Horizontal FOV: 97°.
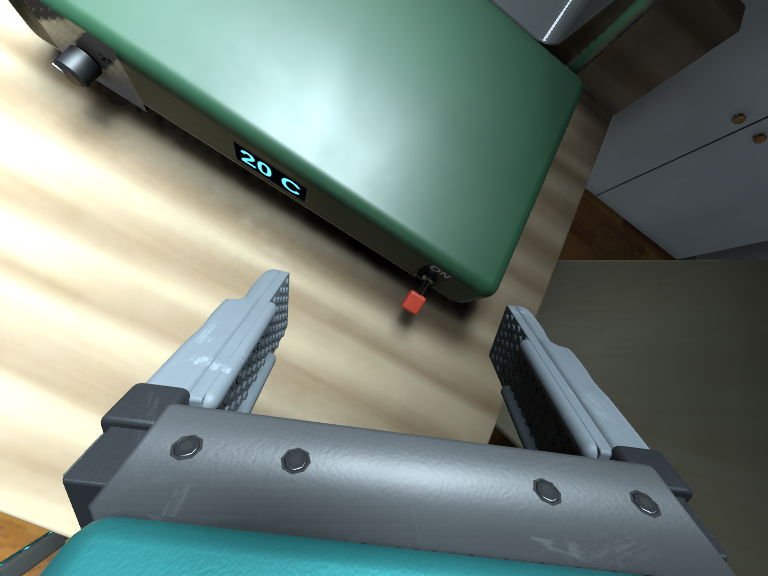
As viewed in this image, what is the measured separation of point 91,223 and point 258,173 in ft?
0.415

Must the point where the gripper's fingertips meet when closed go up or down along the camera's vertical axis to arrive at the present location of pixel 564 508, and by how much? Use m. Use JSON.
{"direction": "down", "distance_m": 0.024}

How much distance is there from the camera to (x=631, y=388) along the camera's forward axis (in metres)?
0.286

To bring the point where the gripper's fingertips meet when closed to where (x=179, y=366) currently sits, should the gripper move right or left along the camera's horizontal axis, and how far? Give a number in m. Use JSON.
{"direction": "left", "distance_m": 0.055}

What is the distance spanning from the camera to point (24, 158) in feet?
0.809

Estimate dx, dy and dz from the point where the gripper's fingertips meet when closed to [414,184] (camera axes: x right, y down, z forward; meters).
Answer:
(0.019, -0.092, 0.108)

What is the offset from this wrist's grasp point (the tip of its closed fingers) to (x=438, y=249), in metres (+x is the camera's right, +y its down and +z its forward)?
(0.037, -0.042, 0.107)

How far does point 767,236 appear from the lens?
1.336 meters

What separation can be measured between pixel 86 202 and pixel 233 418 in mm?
287

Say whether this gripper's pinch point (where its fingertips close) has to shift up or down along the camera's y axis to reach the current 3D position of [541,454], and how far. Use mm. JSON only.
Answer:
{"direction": "down", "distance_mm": 20}

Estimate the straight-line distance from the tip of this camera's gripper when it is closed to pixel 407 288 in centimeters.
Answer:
17.0

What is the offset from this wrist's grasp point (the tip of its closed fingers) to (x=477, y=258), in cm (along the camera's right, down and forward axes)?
(6.9, -3.6, 11.5)

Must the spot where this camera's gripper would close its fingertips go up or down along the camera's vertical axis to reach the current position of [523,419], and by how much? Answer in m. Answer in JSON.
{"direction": "down", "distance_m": 0.034}

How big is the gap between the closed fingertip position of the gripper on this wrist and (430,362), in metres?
0.178

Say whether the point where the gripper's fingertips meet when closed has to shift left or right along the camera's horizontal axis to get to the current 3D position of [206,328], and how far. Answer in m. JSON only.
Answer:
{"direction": "left", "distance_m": 0.057}

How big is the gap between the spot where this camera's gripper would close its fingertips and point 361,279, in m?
0.160

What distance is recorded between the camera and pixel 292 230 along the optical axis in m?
0.297

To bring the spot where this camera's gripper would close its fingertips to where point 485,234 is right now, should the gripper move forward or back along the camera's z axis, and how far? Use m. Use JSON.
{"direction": "forward", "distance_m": 0.121}

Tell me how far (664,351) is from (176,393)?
0.344 meters

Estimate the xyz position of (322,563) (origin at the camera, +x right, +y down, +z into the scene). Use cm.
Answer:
(-0.8, 3.5, 4.3)
